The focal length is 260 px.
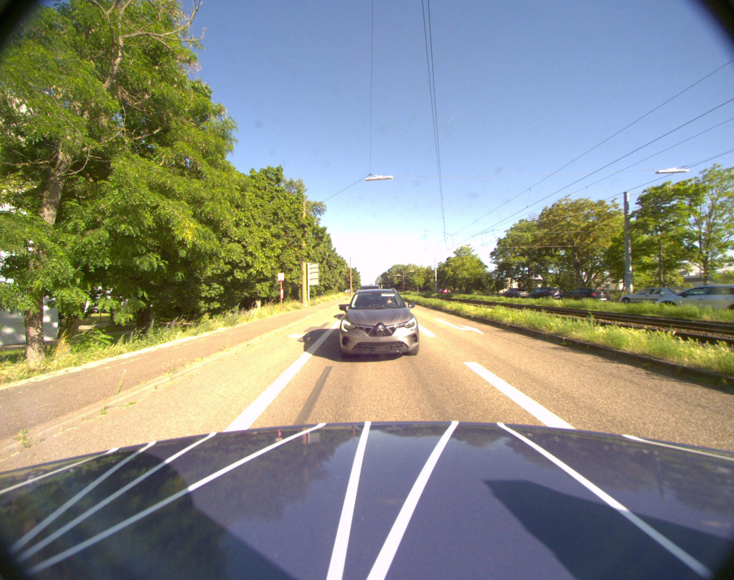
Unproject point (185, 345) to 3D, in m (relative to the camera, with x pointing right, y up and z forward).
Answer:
(-6.02, -1.72, 8.48)

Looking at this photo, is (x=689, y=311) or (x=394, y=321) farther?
(x=689, y=311)

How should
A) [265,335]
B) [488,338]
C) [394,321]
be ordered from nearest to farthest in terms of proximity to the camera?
1. [394,321]
2. [488,338]
3. [265,335]

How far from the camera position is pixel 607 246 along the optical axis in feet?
120

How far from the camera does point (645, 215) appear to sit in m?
23.7

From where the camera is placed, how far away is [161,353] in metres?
7.37

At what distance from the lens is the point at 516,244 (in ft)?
140

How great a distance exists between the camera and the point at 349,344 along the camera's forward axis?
530 cm

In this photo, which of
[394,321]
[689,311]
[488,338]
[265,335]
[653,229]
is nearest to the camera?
[394,321]

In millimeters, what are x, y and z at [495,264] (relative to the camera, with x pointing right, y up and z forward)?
(27108, 6029, 55012)

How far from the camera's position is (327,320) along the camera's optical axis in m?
14.9

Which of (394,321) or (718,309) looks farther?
(718,309)

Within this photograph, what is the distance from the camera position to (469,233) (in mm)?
27224

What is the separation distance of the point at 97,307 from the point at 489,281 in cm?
6554

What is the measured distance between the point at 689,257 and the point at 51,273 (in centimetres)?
4244

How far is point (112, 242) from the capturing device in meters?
6.65

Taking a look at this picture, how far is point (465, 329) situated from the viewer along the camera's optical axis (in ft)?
34.0

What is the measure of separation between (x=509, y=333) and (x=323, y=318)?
10792 mm

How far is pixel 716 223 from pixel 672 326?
2376cm

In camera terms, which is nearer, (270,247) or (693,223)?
(270,247)

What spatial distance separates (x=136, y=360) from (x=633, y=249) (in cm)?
4101

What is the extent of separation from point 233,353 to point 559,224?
36459mm

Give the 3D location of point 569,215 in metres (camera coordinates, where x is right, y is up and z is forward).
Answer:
(23.56, 9.00, 30.15)
